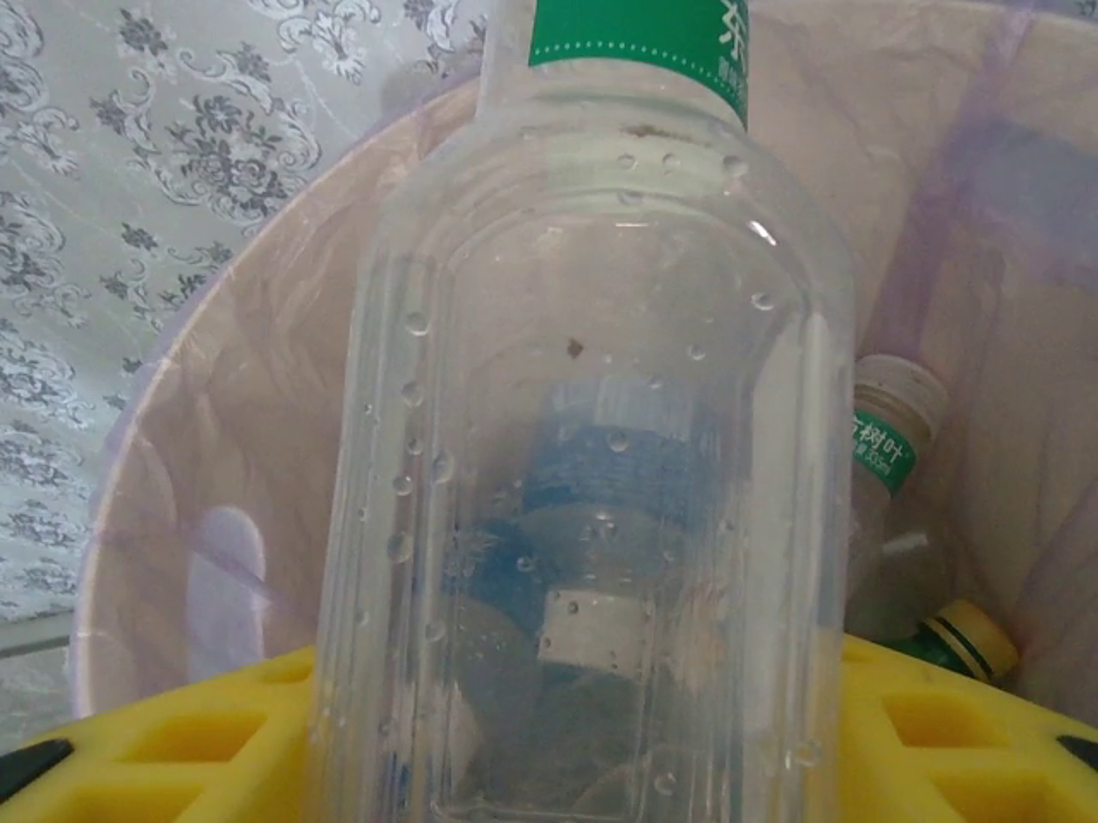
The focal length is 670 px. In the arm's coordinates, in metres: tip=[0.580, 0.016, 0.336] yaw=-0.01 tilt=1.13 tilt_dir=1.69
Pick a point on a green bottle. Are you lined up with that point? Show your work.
Green bottle: at (963, 642)
Spot straight below the gripper: (558, 665)
Gap right in the image ≈ 0.106 m
Gap up in the image ≈ 0.057 m
Image right, in the arm's axes = (cos(yaw), sin(yaw)) = (cos(-0.01), sin(-0.01)) = (1.000, -0.010)
Image up, in the arm's axes = (-sin(yaw), cos(yaw)) = (0.010, 1.000)
Move = gap right · image right + gap up · image up = 0.106 · (1.000, -0.010) + 0.057 · (0.010, 1.000) = (0.107, 0.056) m
Target = tip + move = (0.580, 0.016) + (0.107, 0.056) = (0.687, 0.072) m
Length of the move = √(0.107² + 0.056²) = 0.121 m
Lined up (within 0.02 m)? 0.121 ≥ 0.02, so no
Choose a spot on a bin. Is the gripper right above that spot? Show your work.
Bin: at (935, 124)
Spot straight below the gripper: (558, 665)
Gap right in the image ≈ 0.107 m
Gap up in the image ≈ 0.154 m
Image right, in the arm's axes = (cos(yaw), sin(yaw)) = (cos(-0.01), sin(-0.01)) = (1.000, -0.010)
Image up, in the arm's axes = (-sin(yaw), cos(yaw)) = (0.010, 1.000)
Move = gap right · image right + gap up · image up = 0.107 · (1.000, -0.010) + 0.154 · (0.010, 1.000) = (0.109, 0.153) m
Target = tip + move = (0.580, 0.016) + (0.109, 0.153) = (0.689, 0.169) m
Length of the move = √(0.109² + 0.153²) = 0.188 m
Lined up (within 0.02 m)? 0.188 ≥ 0.02, so no
